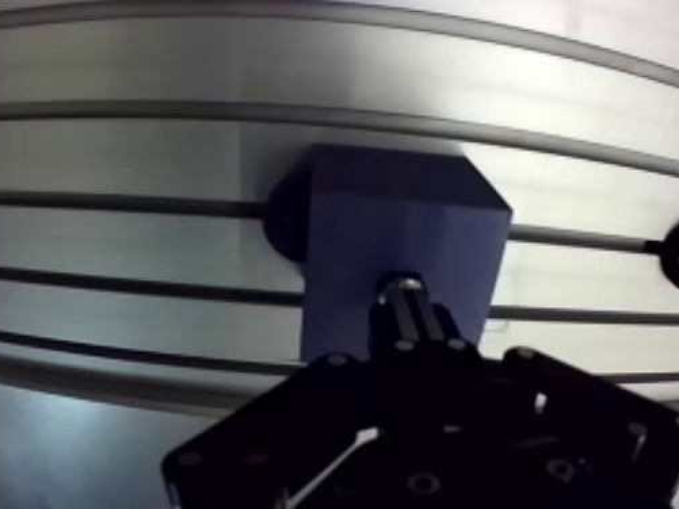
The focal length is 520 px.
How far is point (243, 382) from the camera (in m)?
0.31
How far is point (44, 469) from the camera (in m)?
0.35
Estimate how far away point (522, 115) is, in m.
0.23
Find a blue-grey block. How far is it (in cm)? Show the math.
Location: (411, 213)
Edges: (308, 252), (500, 255)
Apparent span = sqrt((500 - 308)**2 + (255 - 252)**2) = 192 px
Real span ~ 7.2 cm
Distance = focal length * real span / apparent span = 520 * 7.2 / 192 = 19.5 cm
